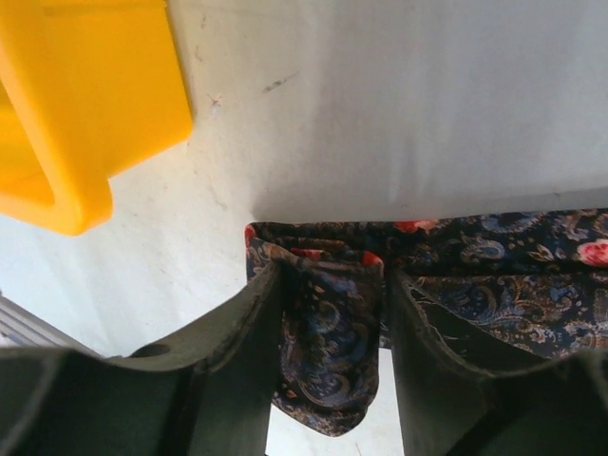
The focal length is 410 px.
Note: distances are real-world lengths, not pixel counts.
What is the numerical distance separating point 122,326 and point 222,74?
24.0cm

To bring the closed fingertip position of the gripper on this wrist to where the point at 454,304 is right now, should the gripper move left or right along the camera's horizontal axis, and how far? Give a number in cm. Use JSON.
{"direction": "right", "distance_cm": 3.6}

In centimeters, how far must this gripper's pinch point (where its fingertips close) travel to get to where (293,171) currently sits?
4.3

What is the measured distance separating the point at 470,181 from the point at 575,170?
27 millimetres

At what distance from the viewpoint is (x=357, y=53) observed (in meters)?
0.119

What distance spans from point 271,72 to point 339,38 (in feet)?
0.095

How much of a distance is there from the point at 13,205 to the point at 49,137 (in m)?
0.048

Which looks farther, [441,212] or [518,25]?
[441,212]

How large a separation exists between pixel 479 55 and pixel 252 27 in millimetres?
74

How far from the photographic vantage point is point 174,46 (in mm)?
157

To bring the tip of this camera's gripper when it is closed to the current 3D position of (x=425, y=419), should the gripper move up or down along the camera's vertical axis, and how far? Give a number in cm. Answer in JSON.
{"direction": "down", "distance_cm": 2.4}

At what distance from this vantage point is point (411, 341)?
0.104m

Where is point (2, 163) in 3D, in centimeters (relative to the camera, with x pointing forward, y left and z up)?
(17.5, 12.1, 2.6)

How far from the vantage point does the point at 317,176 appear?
5.87 inches

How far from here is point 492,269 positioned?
11.8cm

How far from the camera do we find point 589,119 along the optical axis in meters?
0.093

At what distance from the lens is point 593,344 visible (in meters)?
0.106

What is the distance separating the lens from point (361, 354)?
0.420 ft

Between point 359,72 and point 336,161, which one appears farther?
point 336,161

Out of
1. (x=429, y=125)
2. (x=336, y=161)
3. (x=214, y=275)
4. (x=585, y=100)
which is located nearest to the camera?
(x=585, y=100)

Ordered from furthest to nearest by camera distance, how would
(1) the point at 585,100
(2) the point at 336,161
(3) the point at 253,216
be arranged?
(3) the point at 253,216, (2) the point at 336,161, (1) the point at 585,100

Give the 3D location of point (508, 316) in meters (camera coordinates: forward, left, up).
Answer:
(0.116, -0.061, -0.027)

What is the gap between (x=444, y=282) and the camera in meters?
0.125

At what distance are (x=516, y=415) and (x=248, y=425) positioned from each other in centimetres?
6.6

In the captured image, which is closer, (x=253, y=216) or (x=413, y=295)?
(x=413, y=295)

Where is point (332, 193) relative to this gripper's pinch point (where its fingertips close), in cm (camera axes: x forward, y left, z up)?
(0.0, 0.1, 3.1)

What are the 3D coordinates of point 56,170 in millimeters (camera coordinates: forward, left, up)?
(119, 68, 16)
